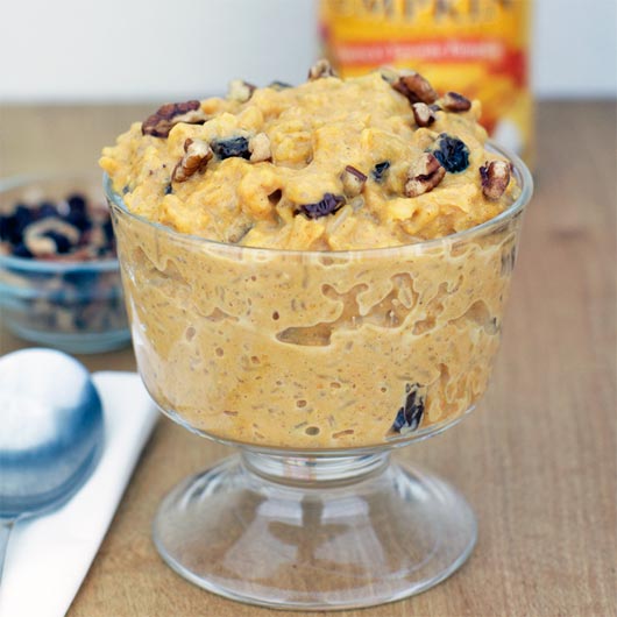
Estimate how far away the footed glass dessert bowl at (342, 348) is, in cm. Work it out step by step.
Endpoints: (515, 157), (174, 570)
Physical size: about 12.5 cm
Size in pixels = sqrt((515 - 174)^2 + (570 - 157)^2) = 536 px
Focal length: about 2230 px
Depth = focal length * physical size / size in pixels = 2230 * 12.5 / 536 = 52.0 cm
